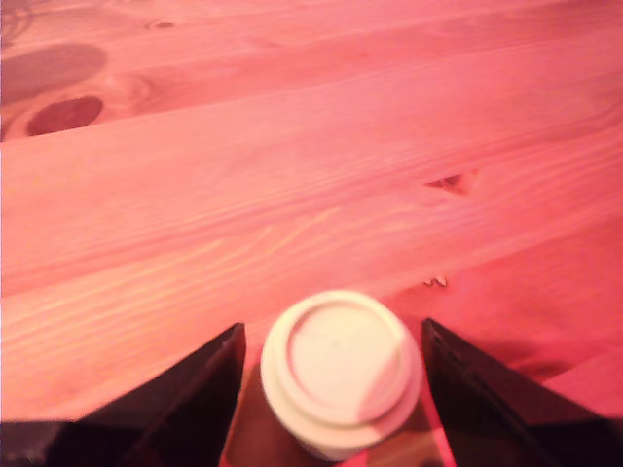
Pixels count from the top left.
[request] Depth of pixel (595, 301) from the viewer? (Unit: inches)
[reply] 6.3 in.
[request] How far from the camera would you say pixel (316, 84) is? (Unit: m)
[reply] 0.247 m.
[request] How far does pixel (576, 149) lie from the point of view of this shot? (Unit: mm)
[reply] 216 mm.
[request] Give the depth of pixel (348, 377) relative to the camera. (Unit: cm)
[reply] 9.5 cm.
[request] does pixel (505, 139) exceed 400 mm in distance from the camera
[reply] No.
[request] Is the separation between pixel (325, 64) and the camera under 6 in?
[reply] No.
